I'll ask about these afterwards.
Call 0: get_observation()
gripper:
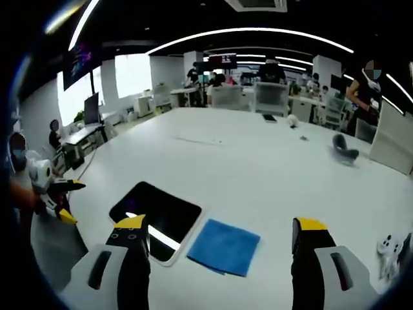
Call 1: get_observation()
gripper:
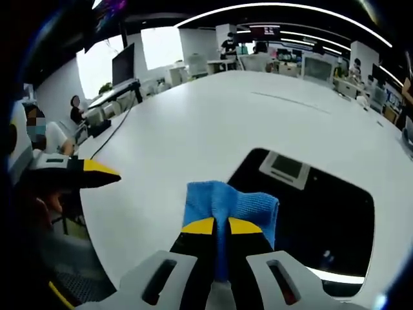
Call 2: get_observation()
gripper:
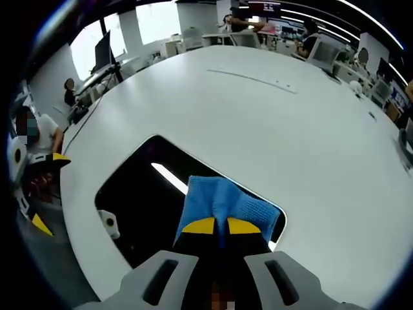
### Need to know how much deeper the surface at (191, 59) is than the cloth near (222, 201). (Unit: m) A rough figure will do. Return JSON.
{"estimate_m": 0.4}

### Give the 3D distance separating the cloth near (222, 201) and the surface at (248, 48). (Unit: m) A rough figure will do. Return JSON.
{"estimate_m": 1.0}

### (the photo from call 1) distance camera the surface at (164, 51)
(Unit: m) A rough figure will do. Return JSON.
{"estimate_m": 3.7}

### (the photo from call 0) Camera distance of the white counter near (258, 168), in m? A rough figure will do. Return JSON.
{"estimate_m": 0.4}

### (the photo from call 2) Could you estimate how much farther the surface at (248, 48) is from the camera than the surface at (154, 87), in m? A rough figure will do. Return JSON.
{"estimate_m": 0.3}

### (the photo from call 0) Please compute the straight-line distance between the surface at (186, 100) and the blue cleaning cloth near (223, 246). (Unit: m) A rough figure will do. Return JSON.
{"estimate_m": 4.6}

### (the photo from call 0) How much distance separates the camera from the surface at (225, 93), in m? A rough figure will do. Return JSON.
{"estimate_m": 1.9}

